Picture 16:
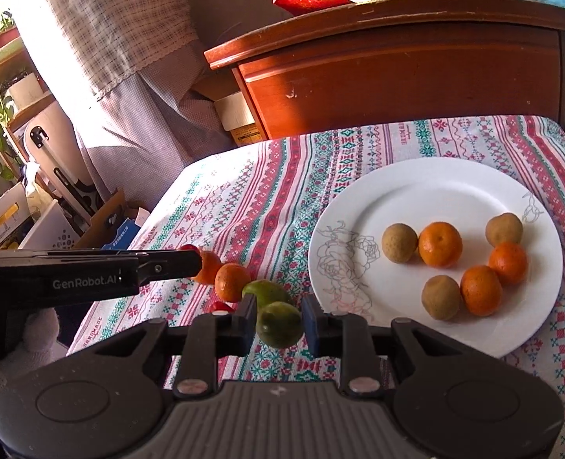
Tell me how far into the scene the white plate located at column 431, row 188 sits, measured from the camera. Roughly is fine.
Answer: 25 cm
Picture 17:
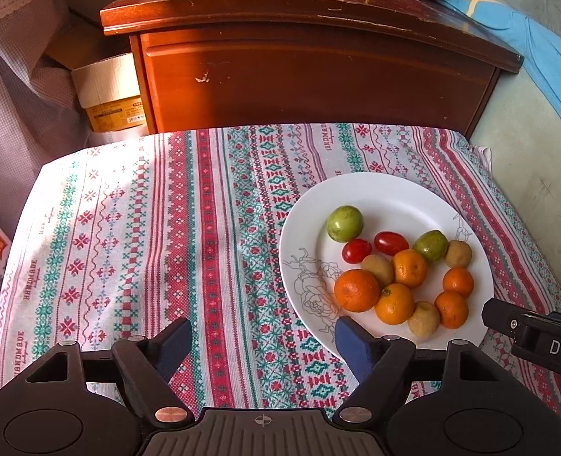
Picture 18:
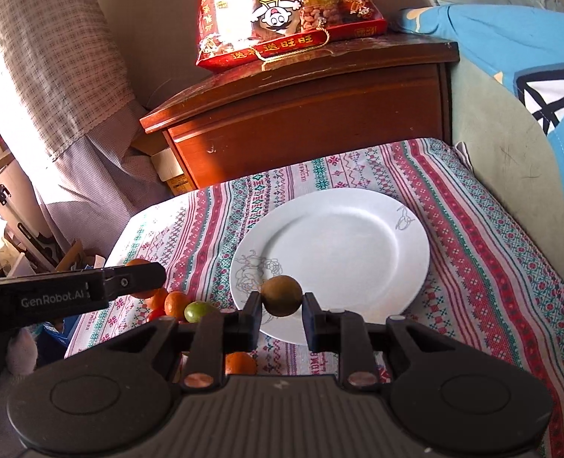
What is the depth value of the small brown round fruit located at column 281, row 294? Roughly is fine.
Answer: 13 cm
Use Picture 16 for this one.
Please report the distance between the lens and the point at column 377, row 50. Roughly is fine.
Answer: 28 cm
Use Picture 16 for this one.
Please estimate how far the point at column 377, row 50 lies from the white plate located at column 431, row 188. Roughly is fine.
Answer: 17 cm
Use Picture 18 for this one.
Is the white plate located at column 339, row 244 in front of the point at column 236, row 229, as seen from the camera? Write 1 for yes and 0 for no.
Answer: 1
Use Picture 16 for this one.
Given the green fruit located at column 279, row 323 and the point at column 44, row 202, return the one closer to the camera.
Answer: the green fruit located at column 279, row 323
